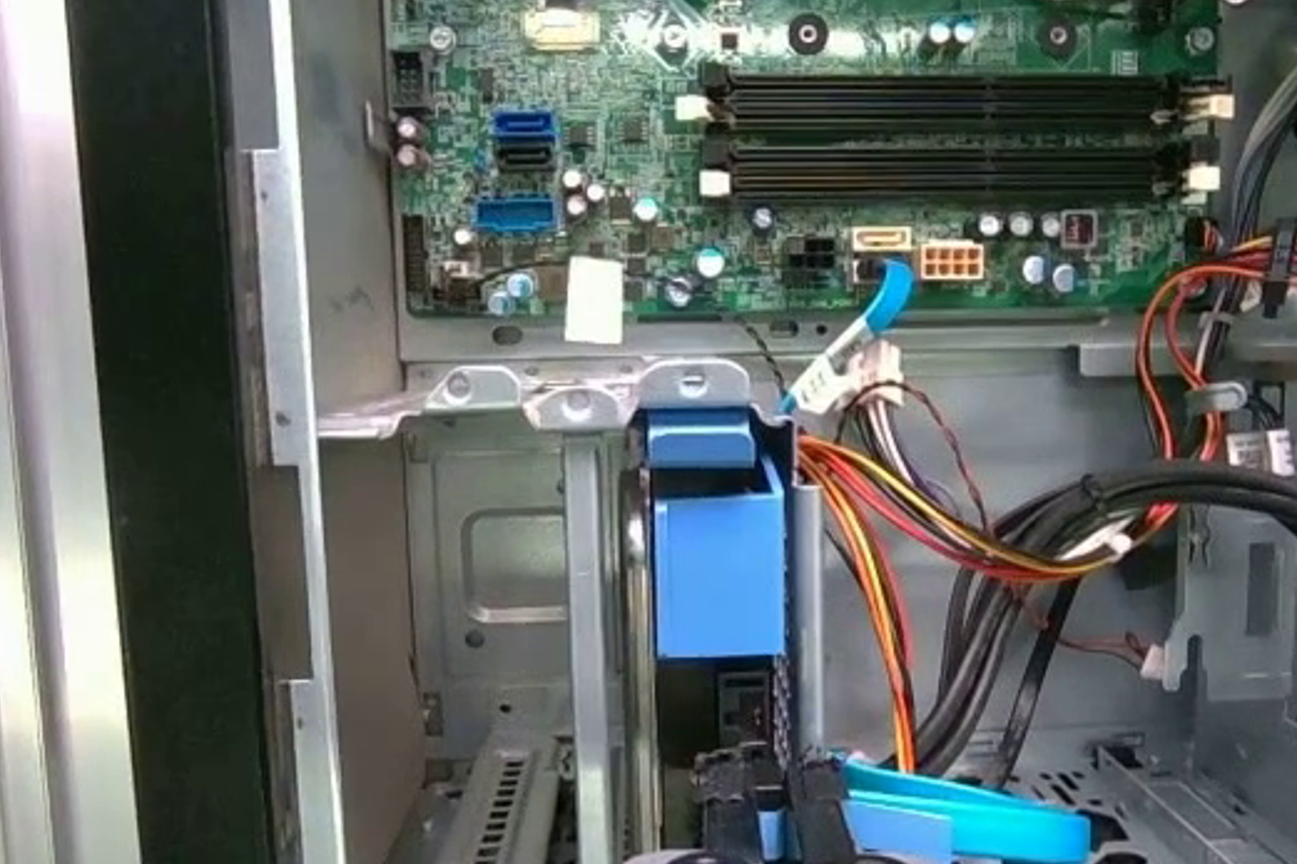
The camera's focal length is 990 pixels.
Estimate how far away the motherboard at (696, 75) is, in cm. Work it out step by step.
Real size ~ 24.8 cm
Edge pixels: (389, 75), (1211, 75)
Size in the image = 1211 - 389 = 822 px
Depth = focal length * real size / size in the image = 990 * 24.8 / 822 = 29.9 cm
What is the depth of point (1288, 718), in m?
0.282
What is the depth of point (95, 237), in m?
0.133
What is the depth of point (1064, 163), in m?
0.299
